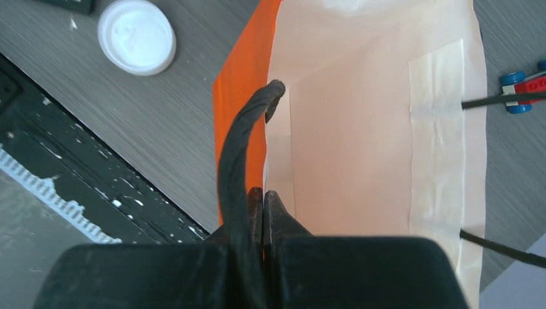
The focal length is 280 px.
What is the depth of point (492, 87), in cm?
44.1
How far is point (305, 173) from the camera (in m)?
0.37
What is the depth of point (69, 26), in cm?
39.1
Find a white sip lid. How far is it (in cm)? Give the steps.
Pixel: (137, 40)
Edge pixels: (98, 37), (175, 37)
Apparent span = 175 - 98 = 77 px
Actual span ≈ 9.8 cm
Distance from the camera = focal length × actual span / apparent span = 280 × 9.8 / 77 = 35.6 cm
